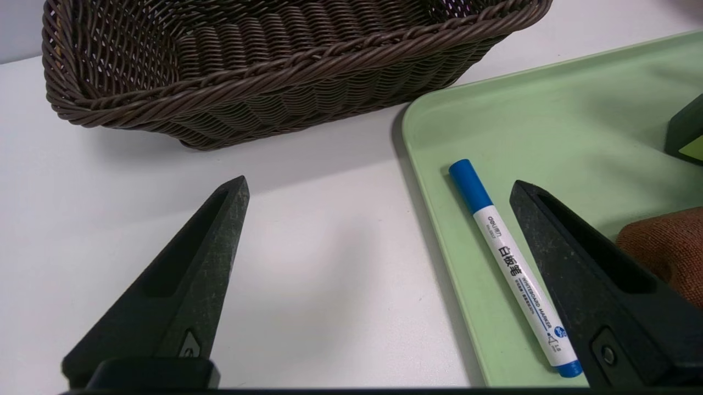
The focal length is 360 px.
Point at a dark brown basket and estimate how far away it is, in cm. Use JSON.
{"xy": [274, 66], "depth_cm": 19.1}
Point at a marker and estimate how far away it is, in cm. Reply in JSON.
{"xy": [511, 264], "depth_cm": 21.8}
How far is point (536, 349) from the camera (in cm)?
21.0
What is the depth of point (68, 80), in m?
0.20
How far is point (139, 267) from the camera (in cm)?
25.6
